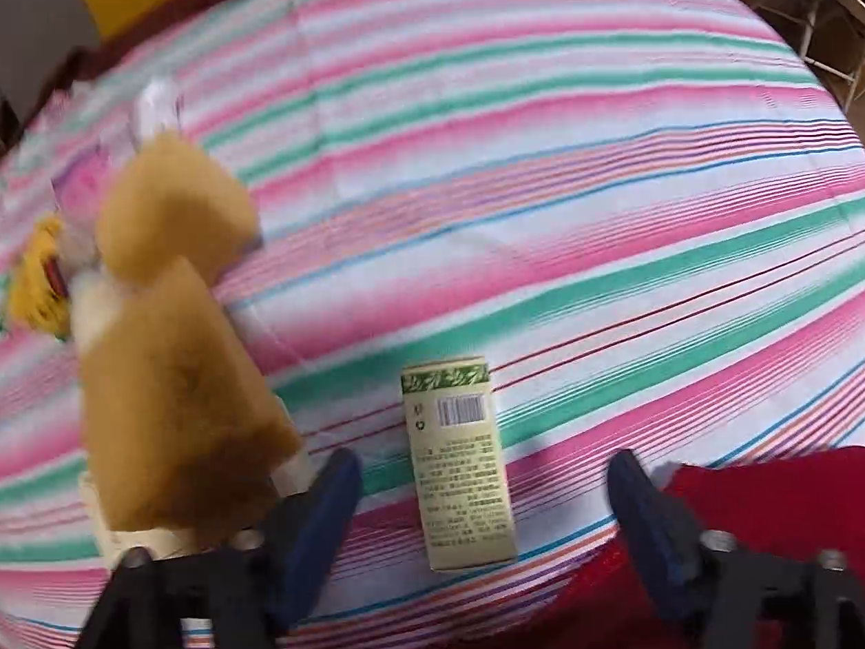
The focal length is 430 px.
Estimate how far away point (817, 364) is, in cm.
19.3
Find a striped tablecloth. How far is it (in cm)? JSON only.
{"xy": [554, 169], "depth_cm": 21.6}
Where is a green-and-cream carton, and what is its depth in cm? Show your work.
Pixel: (461, 465)
Edge pixels: (413, 471), (502, 457)
Apparent size = √((502 − 413)² + (471 − 457)²) = 90 px
Real size ≈ 3.2 cm
Distance = focal length × real size ÷ apparent size = 430 × 3.2 ÷ 90 = 15.3 cm
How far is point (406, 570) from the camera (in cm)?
15.8
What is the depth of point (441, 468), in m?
0.143
